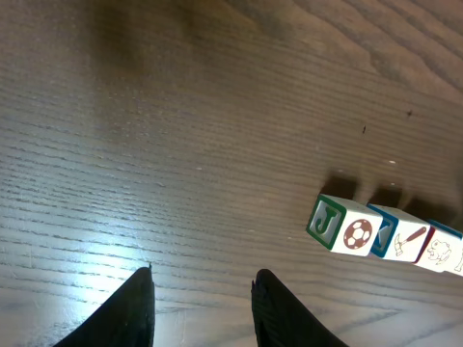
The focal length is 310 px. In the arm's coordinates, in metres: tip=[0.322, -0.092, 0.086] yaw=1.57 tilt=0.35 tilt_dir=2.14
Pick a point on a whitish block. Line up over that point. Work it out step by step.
Whitish block: at (343, 223)
Where the gripper would land: (153, 189)
Error right in the picture ≈ 0.112 m
Error up in the picture ≈ -0.021 m
Picture right, in the arm's axes = (cos(yaw), sin(yaw)) = (cos(1.57), sin(1.57)) = (0.001, 1.000)
Picture up, in the arm's axes = (-sin(yaw), cos(yaw)) = (-1.000, 0.001)
Move = error right · picture right + error up · picture up = 0.112 · (0.001, 1.000) + (-0.021) · (-1.000, 0.001) = (0.021, 0.112) m
Target = tip + move = (0.322, -0.092) + (0.021, 0.112) = (0.343, 0.020) m
Length of the move = √(0.021² + 0.112²) = 0.114 m
Already lined up (within 0.02 m)? 0.114 ≥ 0.02, so no
